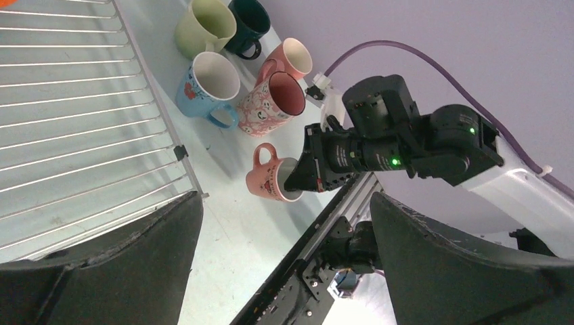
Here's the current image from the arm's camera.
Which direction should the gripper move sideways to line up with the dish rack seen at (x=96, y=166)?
left

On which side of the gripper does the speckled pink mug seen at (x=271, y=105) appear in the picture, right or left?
left

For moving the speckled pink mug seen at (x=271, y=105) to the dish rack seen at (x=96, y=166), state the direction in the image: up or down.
down

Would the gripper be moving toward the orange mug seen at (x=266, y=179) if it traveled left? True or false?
true

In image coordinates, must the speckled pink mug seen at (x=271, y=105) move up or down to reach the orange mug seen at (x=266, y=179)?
down

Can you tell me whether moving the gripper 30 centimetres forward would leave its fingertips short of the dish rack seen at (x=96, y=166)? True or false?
false

